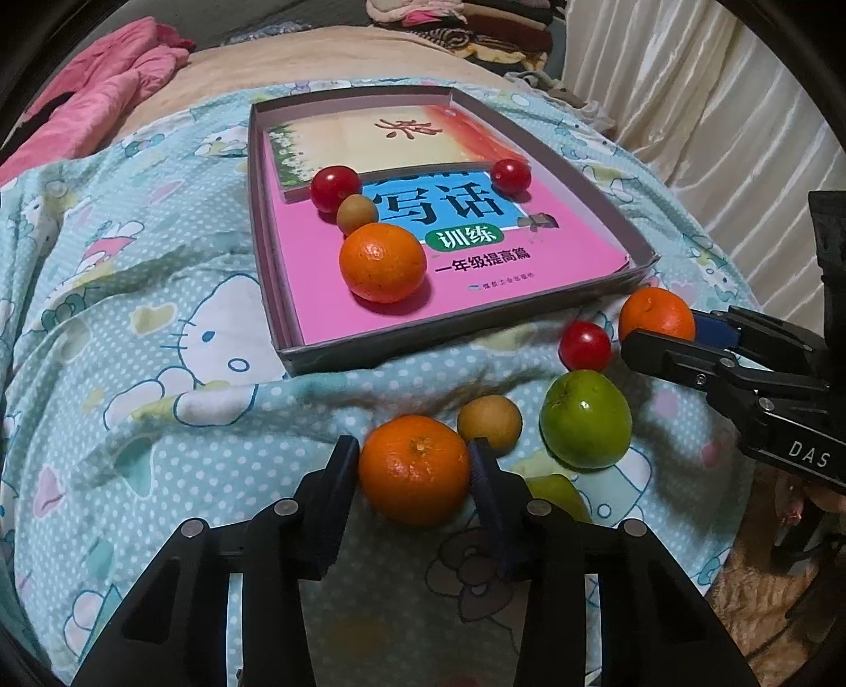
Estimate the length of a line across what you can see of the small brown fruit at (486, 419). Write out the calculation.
Physical span ≈ 2.7 cm
Edges: (461, 408), (520, 434)
Apparent span = √((520 − 461)² + (434 − 408)²) = 64 px
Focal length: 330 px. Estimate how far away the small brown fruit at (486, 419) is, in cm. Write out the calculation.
Depth = focal length × physical span / apparent span = 330 × 2.7 / 64 = 13.9 cm
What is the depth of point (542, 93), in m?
0.953
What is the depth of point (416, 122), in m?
0.244
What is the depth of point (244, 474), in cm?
9.8
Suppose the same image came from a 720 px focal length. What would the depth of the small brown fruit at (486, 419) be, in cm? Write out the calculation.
Depth = focal length × physical span / apparent span = 720 × 2.7 / 64 = 30.4 cm
